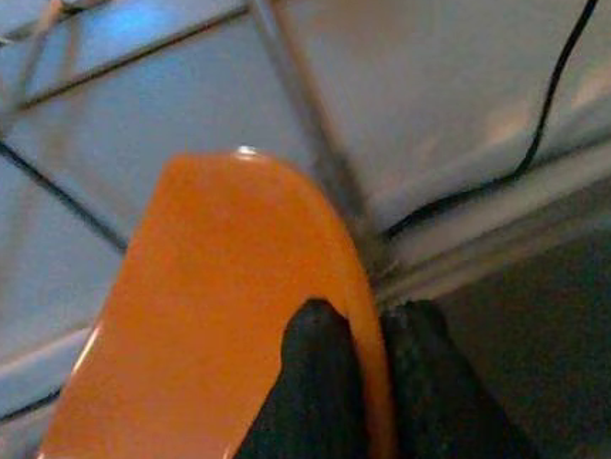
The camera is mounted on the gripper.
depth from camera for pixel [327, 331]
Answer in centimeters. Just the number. 8.2
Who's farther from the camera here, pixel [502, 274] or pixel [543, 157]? pixel [543, 157]
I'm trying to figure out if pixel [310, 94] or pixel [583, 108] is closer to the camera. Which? pixel [310, 94]
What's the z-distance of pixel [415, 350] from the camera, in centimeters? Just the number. 7.9
